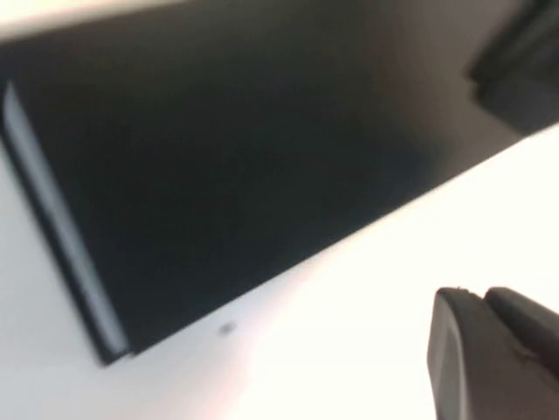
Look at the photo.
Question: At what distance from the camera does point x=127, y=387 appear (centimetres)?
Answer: roughly 13.2 centimetres

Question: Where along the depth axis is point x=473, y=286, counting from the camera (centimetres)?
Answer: roughly 18.1 centimetres

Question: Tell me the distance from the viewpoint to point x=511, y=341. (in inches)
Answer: roughly 3.4 inches

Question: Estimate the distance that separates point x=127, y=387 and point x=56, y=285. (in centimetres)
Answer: roughly 3.1 centimetres

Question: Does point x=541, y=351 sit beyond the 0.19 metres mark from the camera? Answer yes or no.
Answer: no

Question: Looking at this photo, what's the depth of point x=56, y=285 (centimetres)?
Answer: roughly 13.2 centimetres

